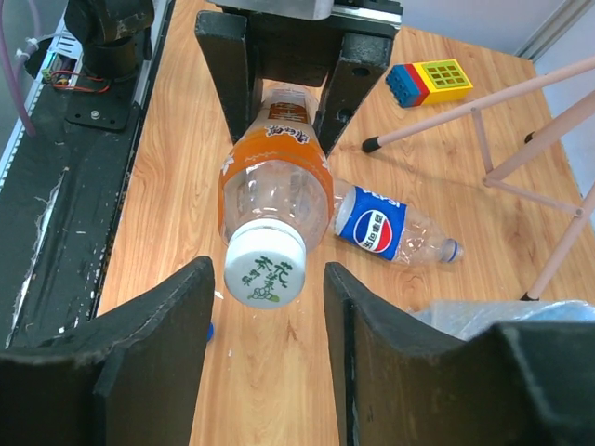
Tell which is farther away: the Pepsi bottle near <382, 223> or the cap near <264, 265>. Tell me briefly. the Pepsi bottle
How far does the camera sit from the point at <16, 188> in cm? Tell me briefly. It's 41.6 centimeters away.
Could you estimate how far the point at <99, 66> is from the camera in cm? Tell me briefly. Roughly 48.0 centimeters.
The Pepsi bottle near <382, 223> to the cap near <264, 265>, how far in cm? Tell me briefly. Best guess: 37.2 centimeters.
How far back from the lens is the point at <175, 124> in cm? Tell me briefly. I'd estimate 51.5 centimeters.
What depth would a depth sensor at the camera report for the point at <138, 227> in cm? Tell me briefly. Looks like 44.1 centimeters.
Who is nearer to the camera, the point at <34, 100> or the point at <310, 413>? Tell me briefly. The point at <310, 413> is in front.
